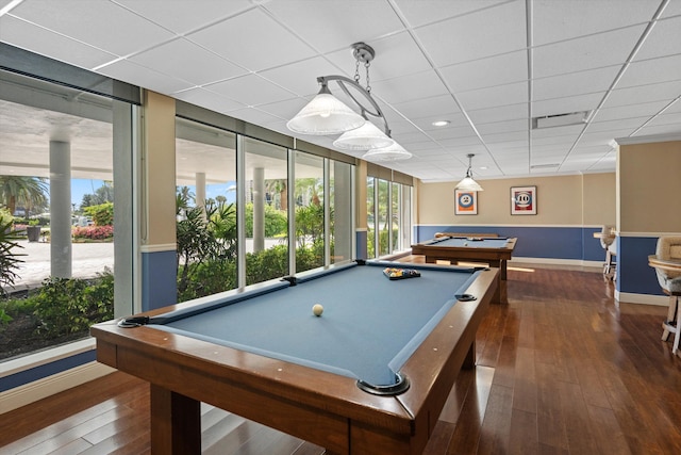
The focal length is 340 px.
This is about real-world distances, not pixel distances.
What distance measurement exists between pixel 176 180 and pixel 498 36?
2944 millimetres

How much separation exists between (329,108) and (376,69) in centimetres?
92

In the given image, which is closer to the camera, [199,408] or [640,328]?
[199,408]

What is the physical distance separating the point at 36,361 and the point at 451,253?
476 cm

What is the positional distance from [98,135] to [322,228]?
355 centimetres

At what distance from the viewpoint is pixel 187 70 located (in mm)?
2510

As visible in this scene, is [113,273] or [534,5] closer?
[534,5]

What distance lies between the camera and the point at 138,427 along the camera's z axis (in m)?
1.96

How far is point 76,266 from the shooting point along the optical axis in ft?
9.07

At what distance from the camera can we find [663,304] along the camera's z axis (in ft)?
14.8

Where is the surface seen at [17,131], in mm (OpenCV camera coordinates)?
(-2383, -707, 2479)

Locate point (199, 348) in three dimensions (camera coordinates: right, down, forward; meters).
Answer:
(-0.50, 0.43, 1.20)

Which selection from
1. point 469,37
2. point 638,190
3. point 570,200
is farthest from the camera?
point 570,200

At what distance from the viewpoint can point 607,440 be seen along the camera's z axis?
182 cm

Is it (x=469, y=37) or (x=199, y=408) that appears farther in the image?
(x=469, y=37)

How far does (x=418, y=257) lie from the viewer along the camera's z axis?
8352 millimetres

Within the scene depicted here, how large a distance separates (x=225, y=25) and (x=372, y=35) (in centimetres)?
85

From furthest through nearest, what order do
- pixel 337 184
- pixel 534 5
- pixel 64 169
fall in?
pixel 337 184
pixel 64 169
pixel 534 5

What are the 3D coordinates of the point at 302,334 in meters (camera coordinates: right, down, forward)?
(-0.16, 0.45, 1.42)

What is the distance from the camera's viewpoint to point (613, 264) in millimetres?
6418

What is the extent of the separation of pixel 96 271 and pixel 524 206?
30.2 feet

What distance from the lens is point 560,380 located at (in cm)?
250

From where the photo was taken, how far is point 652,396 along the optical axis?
2.25 metres
